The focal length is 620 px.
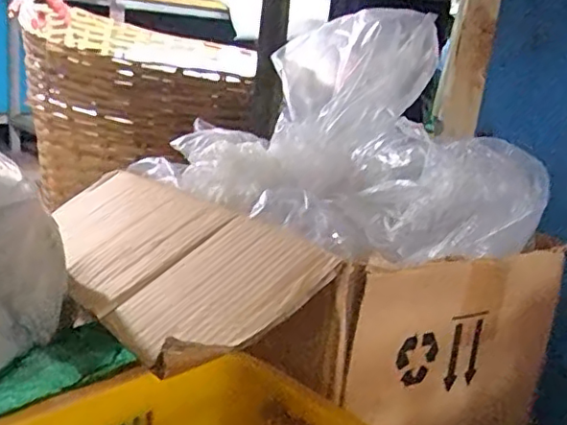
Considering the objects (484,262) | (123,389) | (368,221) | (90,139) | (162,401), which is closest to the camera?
(123,389)

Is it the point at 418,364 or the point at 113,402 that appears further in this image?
the point at 418,364

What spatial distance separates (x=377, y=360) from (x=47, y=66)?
2.563 feet

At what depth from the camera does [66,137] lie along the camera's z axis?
3.487 ft

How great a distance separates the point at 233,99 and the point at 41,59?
0.330 m

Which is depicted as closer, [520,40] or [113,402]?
[113,402]

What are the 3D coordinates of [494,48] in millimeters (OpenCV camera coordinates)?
(254, -197, 741)

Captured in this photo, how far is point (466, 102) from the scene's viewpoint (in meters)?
0.784

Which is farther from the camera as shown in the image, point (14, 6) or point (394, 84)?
point (14, 6)

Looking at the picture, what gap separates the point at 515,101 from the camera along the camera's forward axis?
0.743m

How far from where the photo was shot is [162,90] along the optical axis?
0.983m

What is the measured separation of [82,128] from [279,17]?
391mm

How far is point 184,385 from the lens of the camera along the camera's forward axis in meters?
0.506

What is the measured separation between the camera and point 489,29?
73.3 cm

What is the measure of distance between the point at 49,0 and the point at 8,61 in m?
1.262

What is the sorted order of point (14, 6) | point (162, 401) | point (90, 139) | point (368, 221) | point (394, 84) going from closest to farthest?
point (162, 401) < point (368, 221) < point (394, 84) < point (90, 139) < point (14, 6)

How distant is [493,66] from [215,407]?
1.701 ft

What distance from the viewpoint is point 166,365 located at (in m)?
0.419

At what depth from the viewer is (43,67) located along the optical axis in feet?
3.398

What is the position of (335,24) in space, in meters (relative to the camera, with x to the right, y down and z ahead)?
(0.071, -0.255, 0.839)

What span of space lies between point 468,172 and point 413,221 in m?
0.072

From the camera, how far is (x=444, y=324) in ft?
1.773

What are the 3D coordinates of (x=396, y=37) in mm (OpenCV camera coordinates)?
(143, -220, 777)
